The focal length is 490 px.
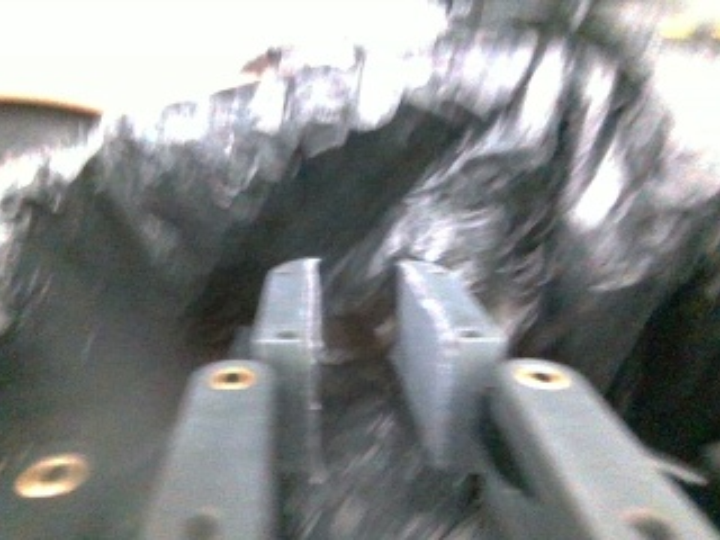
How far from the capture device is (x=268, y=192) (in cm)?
14.4

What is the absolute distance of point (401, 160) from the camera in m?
0.147

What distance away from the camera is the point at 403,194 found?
14.8 centimetres

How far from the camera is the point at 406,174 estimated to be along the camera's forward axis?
14.5 cm

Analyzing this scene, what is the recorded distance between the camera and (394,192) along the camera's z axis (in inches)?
5.81

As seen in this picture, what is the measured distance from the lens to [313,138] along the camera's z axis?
14.1 centimetres
